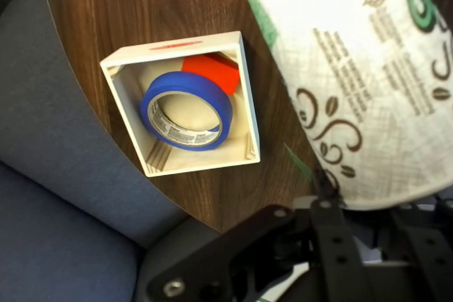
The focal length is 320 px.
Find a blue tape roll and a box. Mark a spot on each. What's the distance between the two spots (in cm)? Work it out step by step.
Blue tape roll: pixel (177, 82), depth ≈ 32.3 cm
Box: pixel (127, 83), depth ≈ 33.3 cm
Offset in the image plane ≈ 5.5 cm
Depth offset = 33.3 - 32.3 = 1.0 cm
Total distance = sqrt(offset in the image plane^2 + depth offset^2) = sqrt(5.5^2 + 1.0^2) = 5.6 cm
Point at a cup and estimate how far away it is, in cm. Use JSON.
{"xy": [406, 127], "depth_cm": 11.8}
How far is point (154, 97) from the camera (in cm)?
33.0
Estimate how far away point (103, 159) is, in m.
1.122
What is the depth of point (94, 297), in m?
1.170
